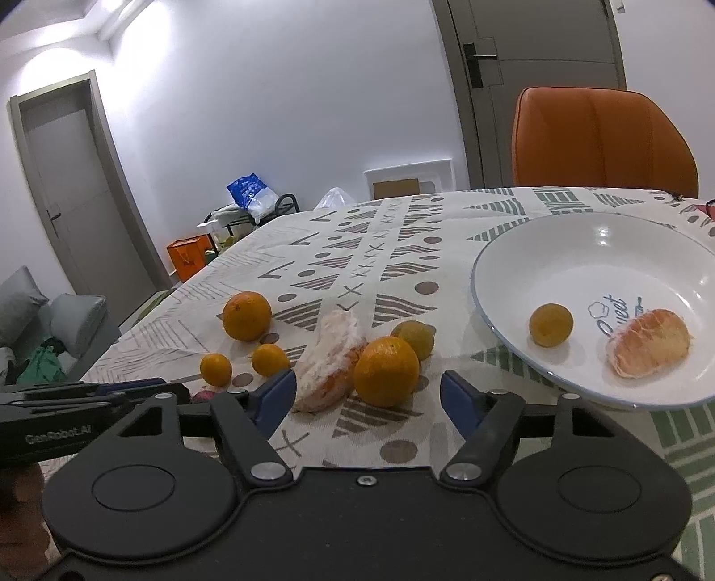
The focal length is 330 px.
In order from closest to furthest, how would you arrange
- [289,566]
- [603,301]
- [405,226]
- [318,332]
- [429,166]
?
[289,566] → [603,301] → [318,332] → [405,226] → [429,166]

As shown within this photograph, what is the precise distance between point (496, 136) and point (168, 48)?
2.202 metres

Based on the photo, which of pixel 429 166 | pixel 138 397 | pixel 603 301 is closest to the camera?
pixel 138 397

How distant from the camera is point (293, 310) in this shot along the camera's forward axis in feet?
0.947

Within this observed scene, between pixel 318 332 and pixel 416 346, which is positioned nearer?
pixel 416 346

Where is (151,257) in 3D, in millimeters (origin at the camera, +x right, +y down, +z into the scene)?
(-1781, -316, 2337)

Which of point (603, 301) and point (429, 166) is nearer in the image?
point (603, 301)

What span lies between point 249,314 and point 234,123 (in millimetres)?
1978

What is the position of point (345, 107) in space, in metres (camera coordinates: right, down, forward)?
(-0.114, -0.985, 1.553)

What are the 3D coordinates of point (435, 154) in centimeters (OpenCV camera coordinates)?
(35.1, -71.6, 157.2)

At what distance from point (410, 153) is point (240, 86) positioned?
1100mm

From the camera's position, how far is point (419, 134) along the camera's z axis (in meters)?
1.536

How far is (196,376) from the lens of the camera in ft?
0.813

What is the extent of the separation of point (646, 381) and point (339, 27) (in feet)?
6.079

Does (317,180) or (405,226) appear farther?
(317,180)

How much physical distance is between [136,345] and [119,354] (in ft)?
0.086

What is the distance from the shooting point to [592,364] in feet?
0.526

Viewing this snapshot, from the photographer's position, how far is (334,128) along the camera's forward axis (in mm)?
1639

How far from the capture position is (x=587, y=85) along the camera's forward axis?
1096mm

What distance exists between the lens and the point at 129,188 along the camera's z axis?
82.23 inches

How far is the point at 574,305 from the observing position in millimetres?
206

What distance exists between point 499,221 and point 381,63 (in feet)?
4.848

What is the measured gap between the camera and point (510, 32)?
3.561ft
